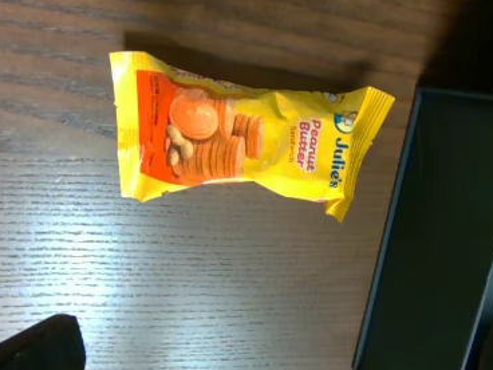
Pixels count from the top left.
Lining up the fingers on the yellow packet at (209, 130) means moving them 2.8 cm to the left and 1.2 cm up.
For the fingertips to be even with the yellow packet, the arm must advance 10.4 cm.
